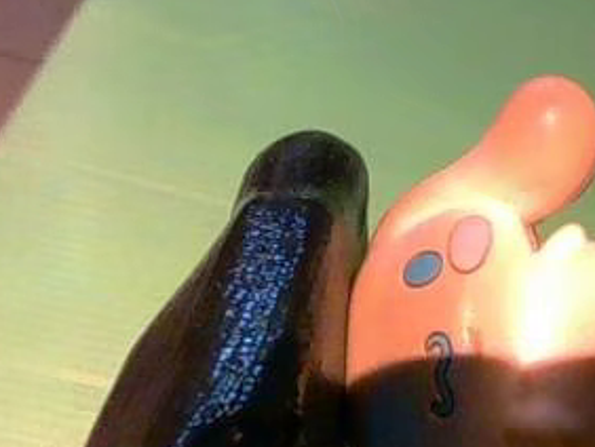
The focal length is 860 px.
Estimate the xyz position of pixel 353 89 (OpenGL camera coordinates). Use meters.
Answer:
(0.019, 0.046, -0.289)

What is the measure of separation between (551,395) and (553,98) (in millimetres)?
33

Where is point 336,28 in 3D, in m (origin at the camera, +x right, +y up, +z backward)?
(0.014, 0.071, -0.306)

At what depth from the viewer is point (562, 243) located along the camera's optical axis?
77 millimetres

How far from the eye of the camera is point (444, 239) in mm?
80

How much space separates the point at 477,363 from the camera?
72mm

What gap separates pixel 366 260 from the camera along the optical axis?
0.09 metres

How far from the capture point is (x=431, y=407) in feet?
0.24

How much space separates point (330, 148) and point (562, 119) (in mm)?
24

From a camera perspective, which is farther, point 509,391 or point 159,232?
point 159,232

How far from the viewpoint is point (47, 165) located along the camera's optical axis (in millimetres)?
260

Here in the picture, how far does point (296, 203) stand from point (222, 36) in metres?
0.23

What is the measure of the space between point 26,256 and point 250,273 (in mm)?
186

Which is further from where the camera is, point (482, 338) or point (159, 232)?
point (159, 232)

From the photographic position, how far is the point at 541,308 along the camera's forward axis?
7.3cm

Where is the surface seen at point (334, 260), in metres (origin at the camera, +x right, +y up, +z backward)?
(0.003, -0.003, -0.075)

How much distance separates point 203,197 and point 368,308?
0.591 ft

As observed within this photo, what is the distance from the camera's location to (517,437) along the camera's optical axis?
72 millimetres

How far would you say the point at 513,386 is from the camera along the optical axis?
7.1 cm

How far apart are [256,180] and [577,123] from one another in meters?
0.03
